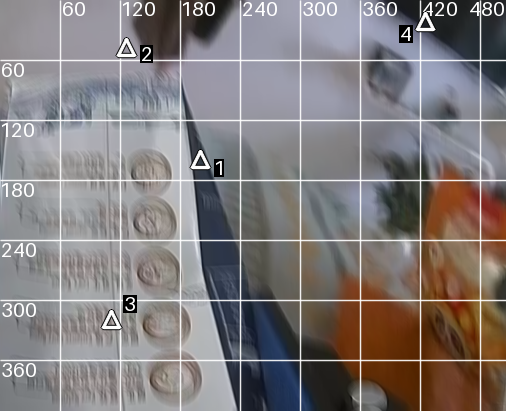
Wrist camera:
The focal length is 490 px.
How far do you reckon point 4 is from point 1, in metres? 1.84 m.
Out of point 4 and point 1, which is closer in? Point 1.
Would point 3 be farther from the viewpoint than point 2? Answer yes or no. No.
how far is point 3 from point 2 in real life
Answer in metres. 1.64 m.
